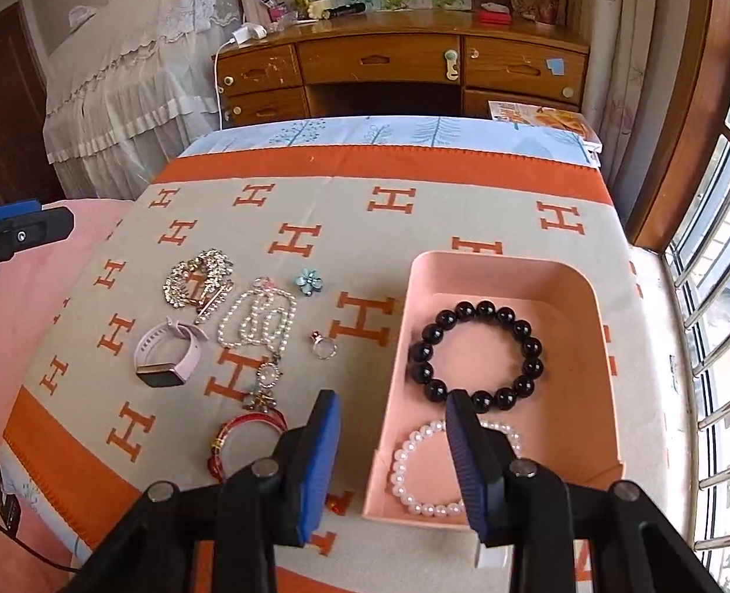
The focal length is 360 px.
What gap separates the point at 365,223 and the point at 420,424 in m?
0.202

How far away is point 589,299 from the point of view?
205 millimetres

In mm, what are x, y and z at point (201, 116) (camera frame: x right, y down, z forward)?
(-626, -678, 1126)

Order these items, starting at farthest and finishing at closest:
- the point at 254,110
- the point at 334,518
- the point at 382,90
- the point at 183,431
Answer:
the point at 254,110 > the point at 382,90 > the point at 183,431 > the point at 334,518

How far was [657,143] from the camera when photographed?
55.8cm

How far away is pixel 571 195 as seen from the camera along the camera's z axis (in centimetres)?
33.3

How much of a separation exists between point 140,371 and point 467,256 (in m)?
0.269

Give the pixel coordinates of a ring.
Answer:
(324, 347)

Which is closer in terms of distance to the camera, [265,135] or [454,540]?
[454,540]

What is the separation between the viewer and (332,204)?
370 millimetres

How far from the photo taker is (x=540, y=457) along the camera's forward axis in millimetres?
184

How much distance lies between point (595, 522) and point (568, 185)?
380 millimetres

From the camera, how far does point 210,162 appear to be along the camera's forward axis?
49.7 cm

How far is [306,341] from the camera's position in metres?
0.269

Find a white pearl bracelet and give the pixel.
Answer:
(420, 474)

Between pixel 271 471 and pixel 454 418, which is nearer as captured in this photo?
pixel 271 471

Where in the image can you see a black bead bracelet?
(479, 354)

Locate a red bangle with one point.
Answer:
(241, 439)

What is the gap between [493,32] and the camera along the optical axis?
688 mm

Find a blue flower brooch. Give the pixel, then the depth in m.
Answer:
[308,281], 0.290 m

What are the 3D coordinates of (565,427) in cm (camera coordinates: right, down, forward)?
(12.6, 8.3, 19.1)

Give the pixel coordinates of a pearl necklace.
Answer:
[259,319]

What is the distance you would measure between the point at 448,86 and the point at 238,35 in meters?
0.757
